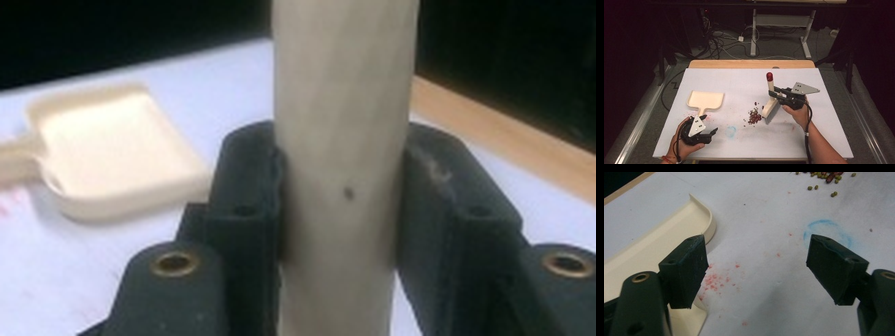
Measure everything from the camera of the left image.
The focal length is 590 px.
depth of pixel (291,288) (centimetres): 10
greater camera distance (pixel (3,305), the brush handle at (348,103)): pixel (3,305)
nearer item, pixel (592,182) vs pixel (470,204): pixel (470,204)
depth reading for pixel (551,255) (centimetres): 7
true distance pixel (497,245) to the brush handle at (348,103) (centimetres): 3
